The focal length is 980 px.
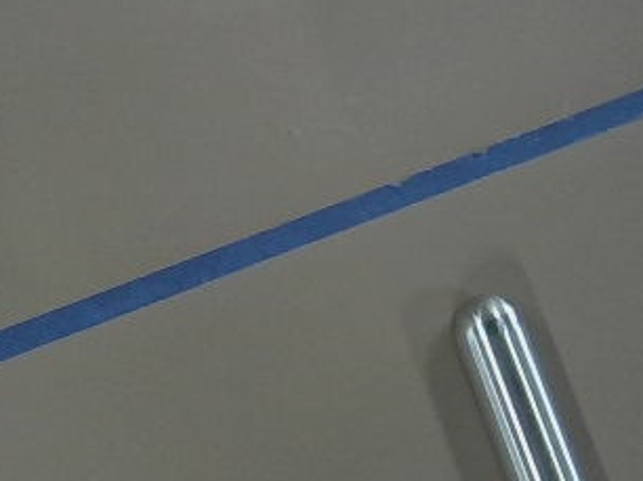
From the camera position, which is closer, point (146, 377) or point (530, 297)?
point (146, 377)

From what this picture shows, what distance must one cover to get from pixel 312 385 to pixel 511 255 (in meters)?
0.085

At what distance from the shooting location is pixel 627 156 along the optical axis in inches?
14.38

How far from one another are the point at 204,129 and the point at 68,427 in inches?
4.38

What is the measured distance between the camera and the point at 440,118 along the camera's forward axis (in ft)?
1.156

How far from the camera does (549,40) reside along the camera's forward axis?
362mm

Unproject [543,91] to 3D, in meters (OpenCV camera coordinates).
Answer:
(0.079, -0.054, 0.361)

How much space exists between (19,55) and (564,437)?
0.754 feet

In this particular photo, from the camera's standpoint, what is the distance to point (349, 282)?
34.2cm

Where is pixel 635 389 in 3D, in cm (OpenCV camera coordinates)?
(11.0, 5.3, 36.0)

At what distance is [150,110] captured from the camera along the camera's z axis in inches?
13.08

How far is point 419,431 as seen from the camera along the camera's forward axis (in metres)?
0.343

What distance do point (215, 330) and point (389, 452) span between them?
73 mm

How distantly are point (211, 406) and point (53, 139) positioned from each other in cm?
10.5

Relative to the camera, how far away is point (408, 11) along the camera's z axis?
353 millimetres

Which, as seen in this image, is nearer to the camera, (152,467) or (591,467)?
(152,467)

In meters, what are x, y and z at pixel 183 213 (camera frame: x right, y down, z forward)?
(-0.047, -0.009, 0.332)

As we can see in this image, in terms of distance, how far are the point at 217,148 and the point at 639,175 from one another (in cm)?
15.3

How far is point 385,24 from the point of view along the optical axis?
1.150 ft

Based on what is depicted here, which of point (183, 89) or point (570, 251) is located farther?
point (570, 251)

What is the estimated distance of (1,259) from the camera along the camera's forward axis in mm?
319
